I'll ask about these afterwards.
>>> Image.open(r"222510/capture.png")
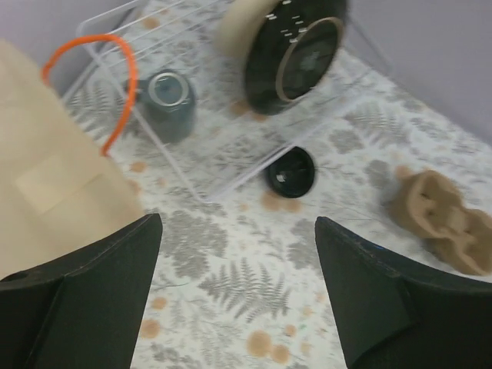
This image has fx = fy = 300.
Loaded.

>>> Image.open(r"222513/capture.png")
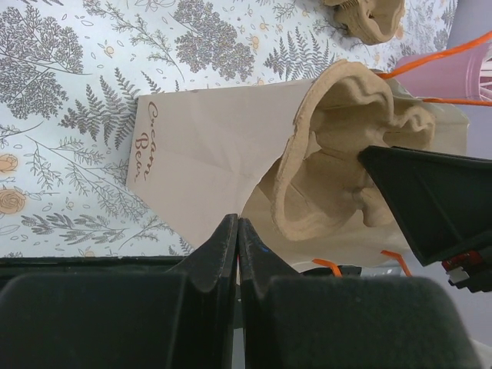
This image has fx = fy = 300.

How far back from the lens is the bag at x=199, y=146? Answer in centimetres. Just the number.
20.8
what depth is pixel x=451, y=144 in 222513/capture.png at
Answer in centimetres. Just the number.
25.8
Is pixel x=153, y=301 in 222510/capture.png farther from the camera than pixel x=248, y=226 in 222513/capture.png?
yes
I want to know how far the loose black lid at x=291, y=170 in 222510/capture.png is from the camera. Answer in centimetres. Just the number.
53.5
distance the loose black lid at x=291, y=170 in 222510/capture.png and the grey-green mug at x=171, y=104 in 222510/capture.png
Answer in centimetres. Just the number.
24.3
